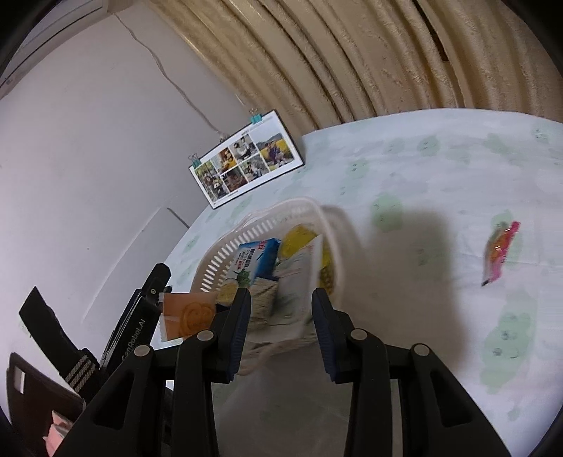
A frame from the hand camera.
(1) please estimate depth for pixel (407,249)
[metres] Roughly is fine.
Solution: ~0.19m
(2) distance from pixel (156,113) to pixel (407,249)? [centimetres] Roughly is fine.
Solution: ~116cm
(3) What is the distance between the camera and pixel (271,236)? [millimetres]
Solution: ~251mm
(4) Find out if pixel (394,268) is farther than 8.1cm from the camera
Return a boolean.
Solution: True
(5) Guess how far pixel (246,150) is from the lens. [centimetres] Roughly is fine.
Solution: ~48cm
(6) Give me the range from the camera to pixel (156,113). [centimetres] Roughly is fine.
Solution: ~81cm
